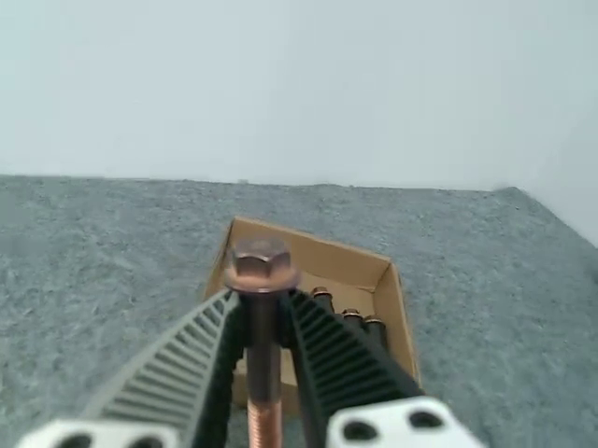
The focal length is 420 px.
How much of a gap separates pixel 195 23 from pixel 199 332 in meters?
0.384

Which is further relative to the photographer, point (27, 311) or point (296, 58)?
point (296, 58)

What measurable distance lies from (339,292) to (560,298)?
0.276 metres

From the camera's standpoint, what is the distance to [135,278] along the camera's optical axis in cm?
33.9

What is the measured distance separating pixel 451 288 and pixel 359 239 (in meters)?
0.114

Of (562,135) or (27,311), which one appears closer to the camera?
(27,311)

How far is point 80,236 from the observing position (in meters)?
0.361

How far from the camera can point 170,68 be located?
42.5 centimetres

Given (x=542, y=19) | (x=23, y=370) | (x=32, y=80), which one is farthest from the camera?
(x=542, y=19)

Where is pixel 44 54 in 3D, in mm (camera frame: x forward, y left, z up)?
(383, 229, 155)

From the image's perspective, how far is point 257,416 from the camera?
0.137 metres

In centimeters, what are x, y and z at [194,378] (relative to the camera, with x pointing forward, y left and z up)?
(8.6, 2.1, -3.1)

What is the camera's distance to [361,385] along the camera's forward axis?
0.083m

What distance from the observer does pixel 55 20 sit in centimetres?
36.9

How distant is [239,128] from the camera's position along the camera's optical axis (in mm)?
494

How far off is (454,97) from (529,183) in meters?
0.287

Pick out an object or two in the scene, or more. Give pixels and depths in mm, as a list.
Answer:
- copper bolt (259,326): 118 mm
- box (387,279): 410 mm

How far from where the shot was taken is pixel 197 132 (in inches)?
18.87
